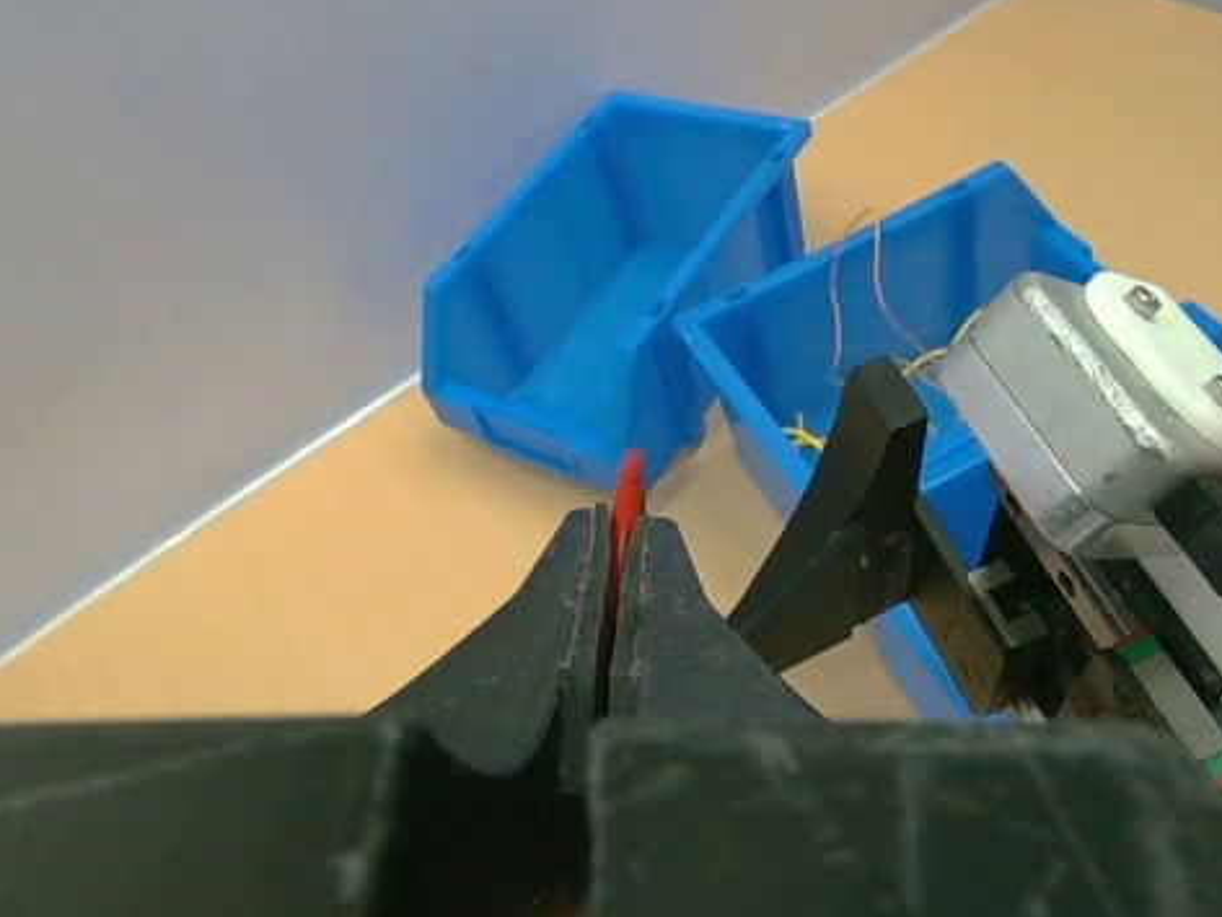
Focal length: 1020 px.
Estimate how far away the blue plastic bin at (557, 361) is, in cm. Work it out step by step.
Actual span ≈ 24.8 cm
Edge pixels: (513, 454), (701, 108)
Span in pixels = √((701 − 513)² + (454 − 108)²) = 394 px
Depth = focal length × actual span ÷ span in pixels = 1020 × 24.8 ÷ 394 = 64.2 cm
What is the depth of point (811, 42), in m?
0.769
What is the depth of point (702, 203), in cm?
68.8
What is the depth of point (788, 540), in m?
0.259
